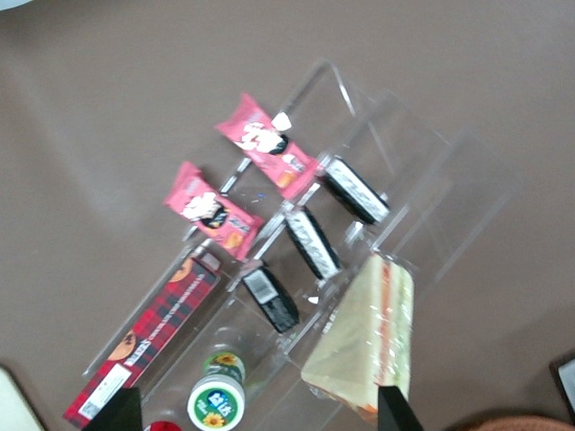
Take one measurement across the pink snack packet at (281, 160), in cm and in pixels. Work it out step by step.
Physical size ≈ 12.1 cm
Opposite edges: (233, 114), (308, 186)
Size in the image = √((308 - 233)² + (186 - 114)²) = 104 px
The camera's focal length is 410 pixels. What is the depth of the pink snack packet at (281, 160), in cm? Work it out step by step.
Depth = focal length × physical size / size in the image = 410 × 12.1 / 104 = 47.7 cm
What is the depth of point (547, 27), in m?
0.523
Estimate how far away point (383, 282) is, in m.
0.379
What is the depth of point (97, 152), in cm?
52.2
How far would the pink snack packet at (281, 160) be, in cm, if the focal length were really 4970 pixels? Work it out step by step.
Depth = focal length × physical size / size in the image = 4970 × 12.1 / 104 = 578.2 cm
